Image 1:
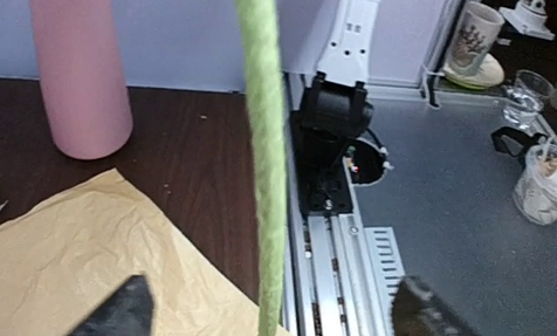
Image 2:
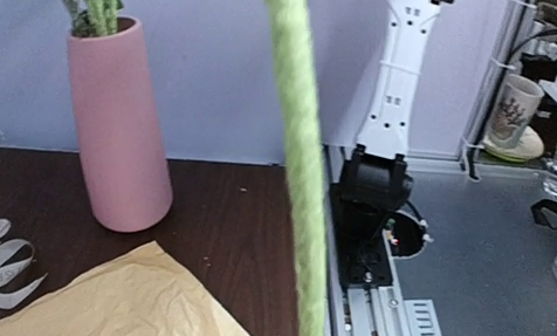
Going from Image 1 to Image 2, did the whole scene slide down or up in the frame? Down
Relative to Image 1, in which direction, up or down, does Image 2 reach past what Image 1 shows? Up
